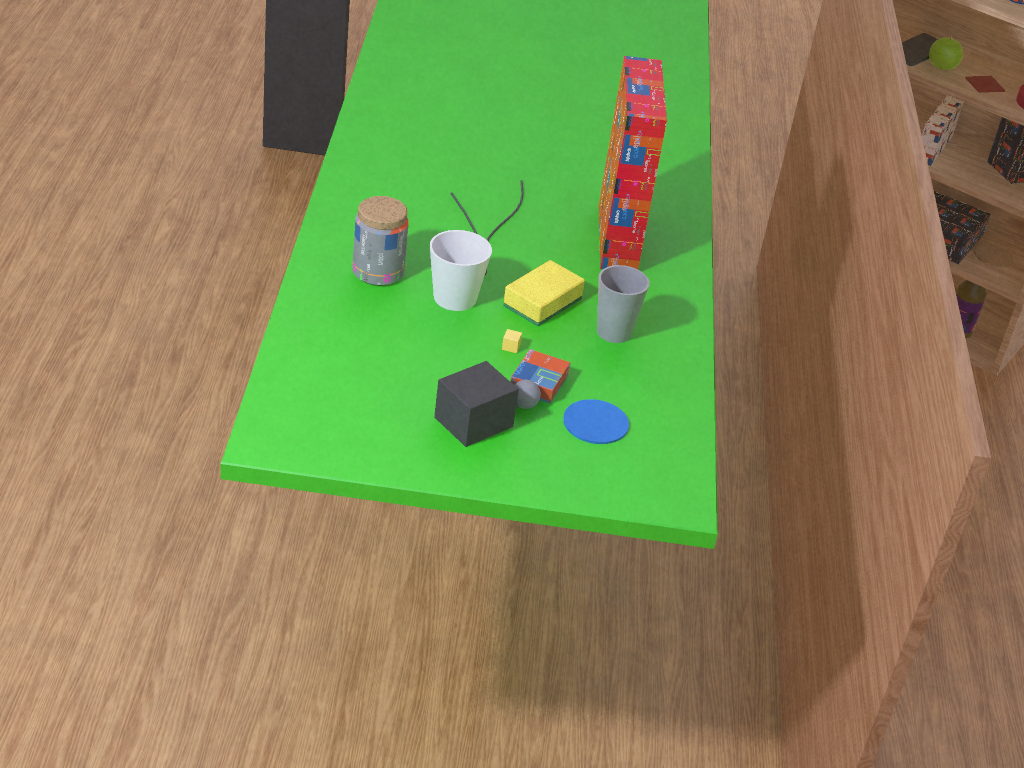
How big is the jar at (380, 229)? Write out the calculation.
True size ≈ 13.0 cm
Opposite edges: (377, 285), (383, 196)
Size in pixels = √((383 - 377)² + (285 - 196)²) = 89 px
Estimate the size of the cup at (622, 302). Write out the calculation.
True size ≈ 11.0 cm
Opposite edges: (621, 342), (624, 266)
Size in pixels = √((624 - 621)² + (342 - 266)²) = 76 px
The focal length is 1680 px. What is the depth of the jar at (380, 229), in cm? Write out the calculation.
Depth = focal length × true size / size in pixels = 1680 × 13.0 / 89 = 245.4 cm
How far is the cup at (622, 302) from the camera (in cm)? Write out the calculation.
Depth = focal length × true size / size in pixels = 1680 × 11.0 / 76 = 243.2 cm
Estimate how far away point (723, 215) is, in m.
4.302
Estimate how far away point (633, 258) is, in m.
2.563
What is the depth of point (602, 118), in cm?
294.6
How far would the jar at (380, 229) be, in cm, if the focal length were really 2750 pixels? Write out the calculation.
Depth = focal length × true size / size in pixels = 2750 × 13.0 / 89 = 401.7 cm
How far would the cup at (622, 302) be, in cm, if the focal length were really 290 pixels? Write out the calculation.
Depth = focal length × true size / size in pixels = 290 × 11.0 / 76 = 42.0 cm
